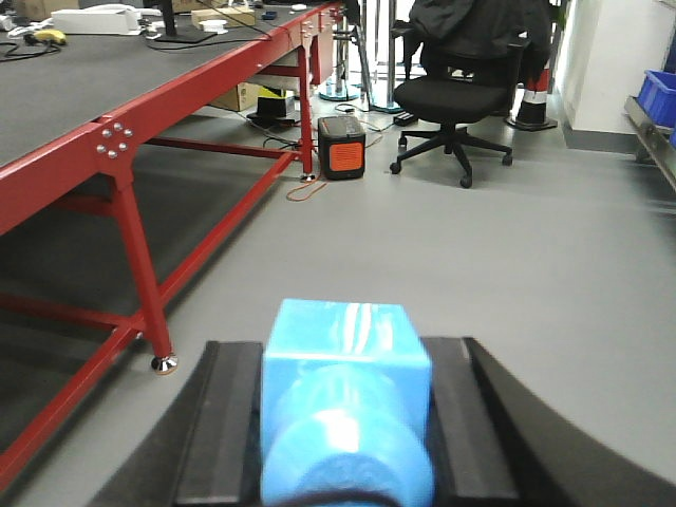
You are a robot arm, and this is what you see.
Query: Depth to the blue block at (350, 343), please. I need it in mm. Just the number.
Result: 92
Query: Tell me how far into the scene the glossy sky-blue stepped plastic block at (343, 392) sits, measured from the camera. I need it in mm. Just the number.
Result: 83
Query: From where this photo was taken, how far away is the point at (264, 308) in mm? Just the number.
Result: 1822
